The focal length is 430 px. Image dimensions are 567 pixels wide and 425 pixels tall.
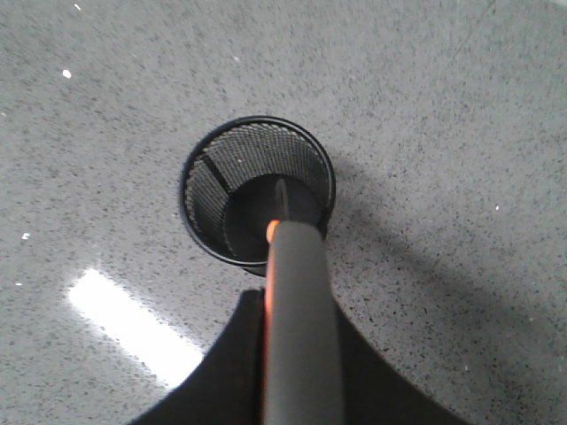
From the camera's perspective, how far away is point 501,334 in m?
0.300

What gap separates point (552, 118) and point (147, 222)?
32.6 cm

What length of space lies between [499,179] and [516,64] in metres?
0.102

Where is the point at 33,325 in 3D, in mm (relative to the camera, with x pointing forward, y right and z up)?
(322, -187, -90)

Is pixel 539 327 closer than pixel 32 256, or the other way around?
pixel 539 327

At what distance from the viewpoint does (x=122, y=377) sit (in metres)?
0.308

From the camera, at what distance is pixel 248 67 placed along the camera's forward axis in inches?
14.65

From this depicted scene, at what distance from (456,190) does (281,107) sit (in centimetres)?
15.3

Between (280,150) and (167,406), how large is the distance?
229mm

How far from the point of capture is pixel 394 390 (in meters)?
0.069

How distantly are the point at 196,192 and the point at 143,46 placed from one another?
192 mm

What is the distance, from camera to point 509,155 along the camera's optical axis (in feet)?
1.101

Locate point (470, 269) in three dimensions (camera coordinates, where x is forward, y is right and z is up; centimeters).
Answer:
(31.4, 13.2, -4.8)

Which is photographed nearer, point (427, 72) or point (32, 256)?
point (32, 256)

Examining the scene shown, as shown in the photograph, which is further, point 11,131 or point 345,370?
point 11,131

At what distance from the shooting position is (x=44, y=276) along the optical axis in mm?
332

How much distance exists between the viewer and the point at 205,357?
0.081 m

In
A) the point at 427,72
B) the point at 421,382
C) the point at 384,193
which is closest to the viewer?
the point at 421,382

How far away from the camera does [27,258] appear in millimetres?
336

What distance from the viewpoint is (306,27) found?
38.1 centimetres

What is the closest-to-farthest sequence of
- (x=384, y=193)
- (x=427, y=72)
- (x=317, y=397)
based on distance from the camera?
(x=317, y=397), (x=384, y=193), (x=427, y=72)

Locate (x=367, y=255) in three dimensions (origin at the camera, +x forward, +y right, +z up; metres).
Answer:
(0.321, 0.059, -0.039)

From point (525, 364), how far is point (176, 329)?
0.242 meters
